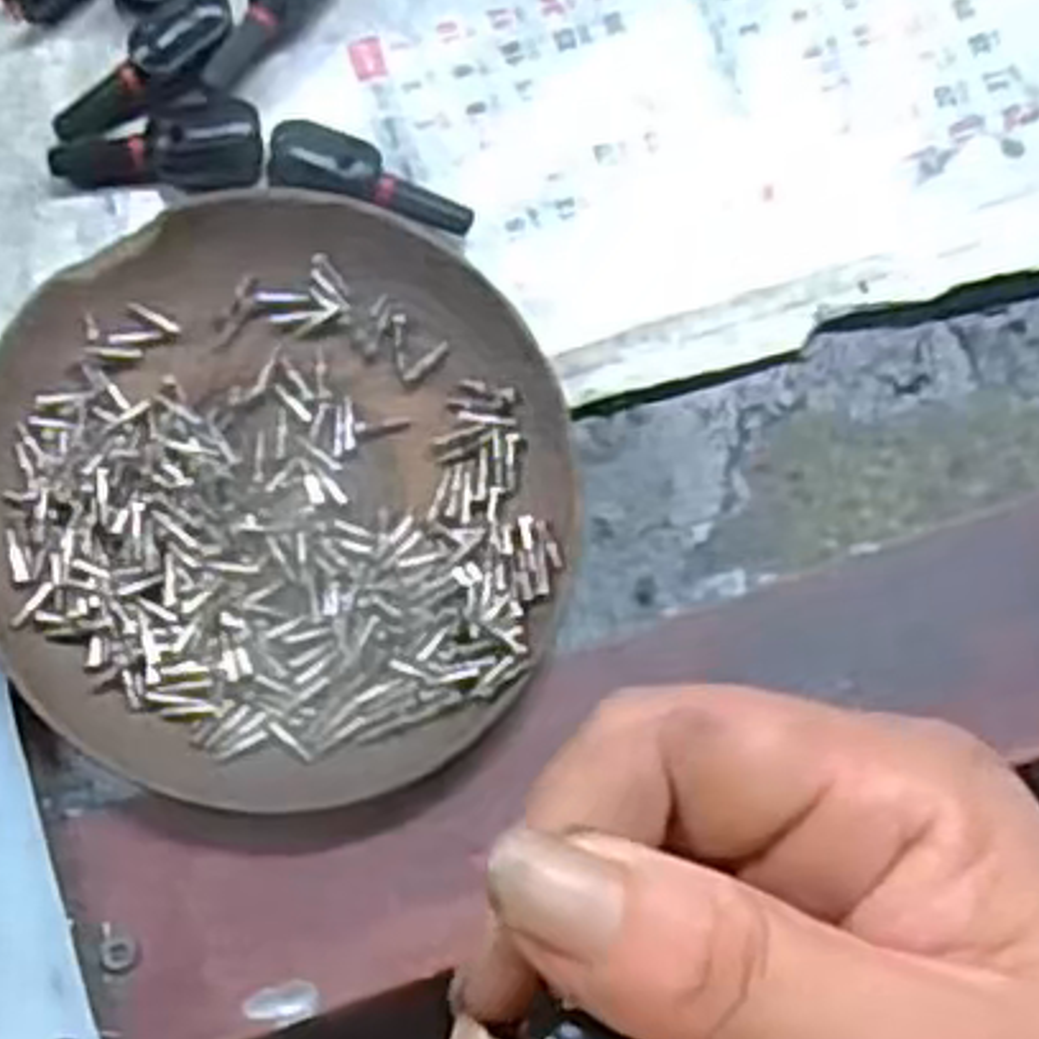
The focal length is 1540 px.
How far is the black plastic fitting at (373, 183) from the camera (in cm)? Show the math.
Edge pixels: (267, 154), (474, 213)
Actual size ≈ 4.4 cm
Apparent size = √((474 - 267)² + (213 - 154)²) = 215 px
Distance = focal length × actual size / apparent size = 1540 × 4.4 / 215 = 31.5 cm
